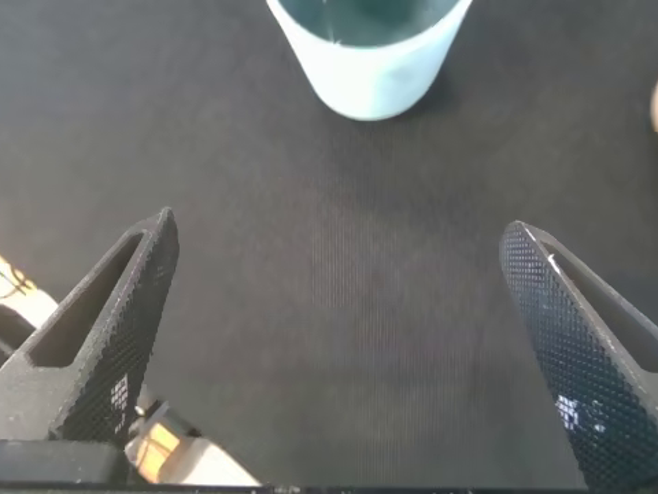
1. Find out if pixel (499,227) is farther than 10 cm from the camera
Options: No | Yes
Yes
2. How far does the camera sit from the mint cup at pixel (369,55)?
Options: 30 cm | 14 cm
14 cm
3. Distance of pixel (246,84) relative to the mint cup at pixel (369,55)?
Options: 5 cm | 2 cm | 25 cm | 12 cm
12 cm
4. Between pixel (284,150) and pixel (543,66), what's the distance?
Options: 22 cm | 14 cm | 9 cm | 5 cm
14 cm
